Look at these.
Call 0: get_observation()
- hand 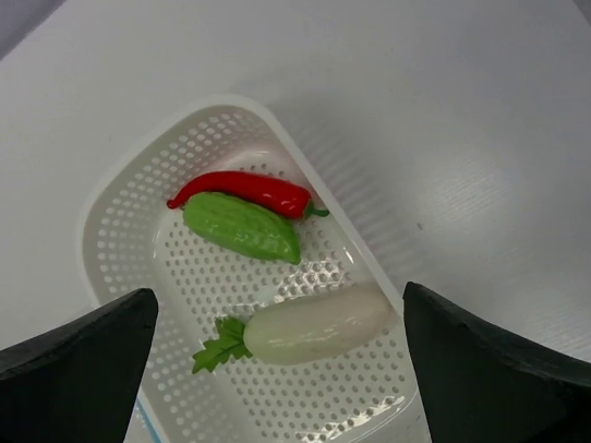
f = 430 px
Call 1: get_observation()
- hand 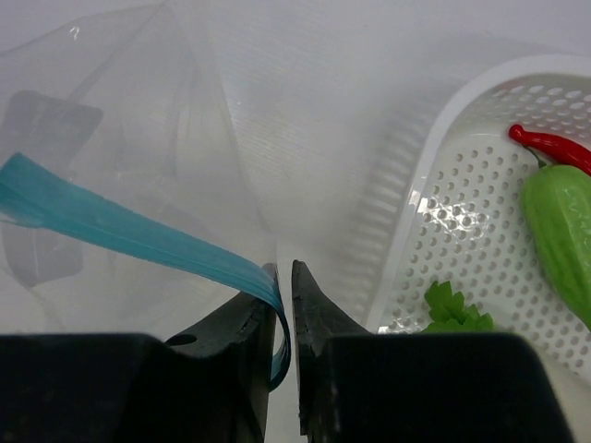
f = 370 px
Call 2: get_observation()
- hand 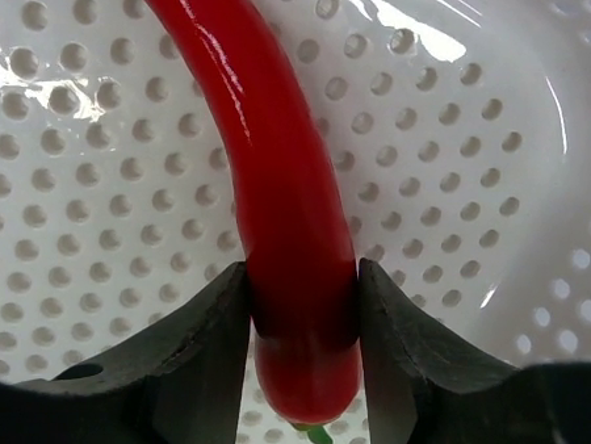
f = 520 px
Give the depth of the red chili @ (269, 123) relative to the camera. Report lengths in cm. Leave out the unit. 11.7
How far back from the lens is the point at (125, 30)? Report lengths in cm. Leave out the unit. 12.9
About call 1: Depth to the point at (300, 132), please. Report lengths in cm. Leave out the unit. 29.7
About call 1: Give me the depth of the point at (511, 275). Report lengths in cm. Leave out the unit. 29.8
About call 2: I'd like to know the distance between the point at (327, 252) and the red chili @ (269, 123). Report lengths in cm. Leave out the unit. 3.4
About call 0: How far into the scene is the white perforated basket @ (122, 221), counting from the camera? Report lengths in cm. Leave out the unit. 43.1
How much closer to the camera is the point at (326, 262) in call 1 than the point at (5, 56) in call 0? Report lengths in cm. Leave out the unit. 26.4
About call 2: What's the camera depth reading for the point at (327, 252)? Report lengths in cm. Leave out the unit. 12.7
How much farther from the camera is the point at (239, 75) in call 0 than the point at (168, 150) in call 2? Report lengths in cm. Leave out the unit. 30.7
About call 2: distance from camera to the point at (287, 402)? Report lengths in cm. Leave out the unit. 13.9
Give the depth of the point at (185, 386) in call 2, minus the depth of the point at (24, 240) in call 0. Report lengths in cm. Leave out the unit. -45.8
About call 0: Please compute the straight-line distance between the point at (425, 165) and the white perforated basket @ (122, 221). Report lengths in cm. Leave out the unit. 29.7
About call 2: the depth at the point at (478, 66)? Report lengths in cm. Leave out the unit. 13.4
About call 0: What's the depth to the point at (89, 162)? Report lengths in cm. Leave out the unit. 51.0
